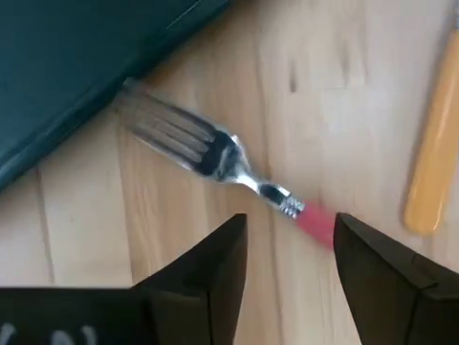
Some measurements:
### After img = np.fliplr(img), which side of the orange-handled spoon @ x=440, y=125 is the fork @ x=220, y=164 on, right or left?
right

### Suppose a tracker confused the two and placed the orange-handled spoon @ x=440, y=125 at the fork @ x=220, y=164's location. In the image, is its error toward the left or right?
left

